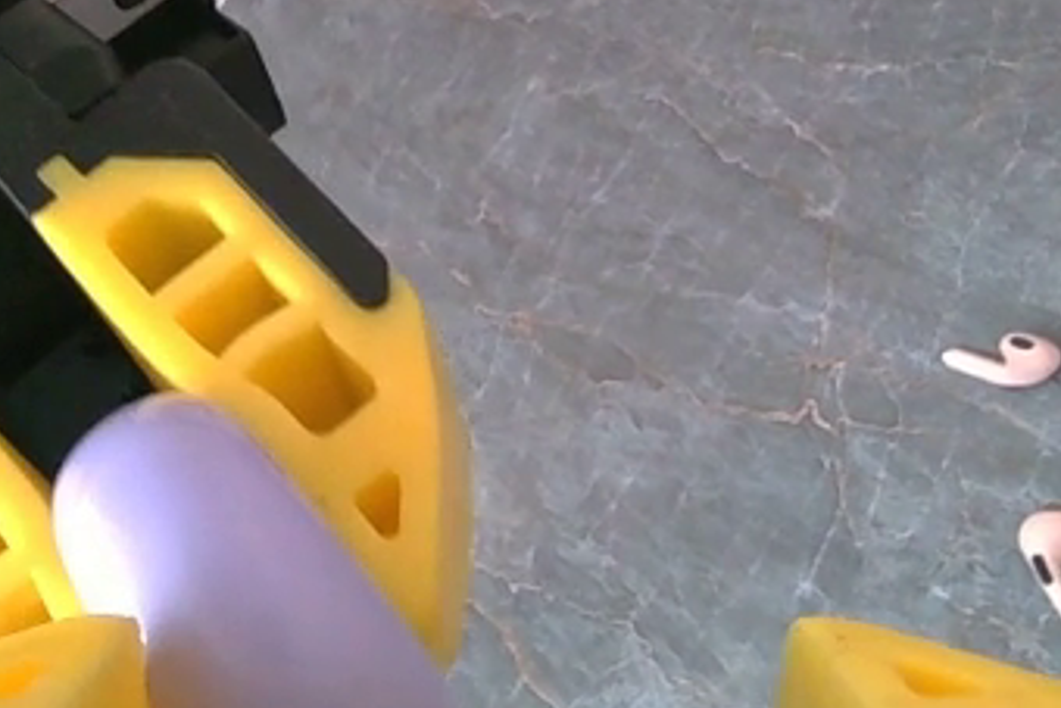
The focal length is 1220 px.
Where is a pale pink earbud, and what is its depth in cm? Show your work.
Pixel: (1028, 363)
Edge pixels: (969, 374), (1059, 349)
Apparent span = √((1059 − 969)² + (374 − 349)²) = 93 px
Physical span ≈ 2.5 cm
Distance = focal length × physical span ÷ apparent span = 1220 × 2.5 ÷ 93 = 32.8 cm
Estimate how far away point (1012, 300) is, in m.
0.352
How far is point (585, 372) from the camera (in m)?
0.442
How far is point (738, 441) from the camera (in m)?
0.392
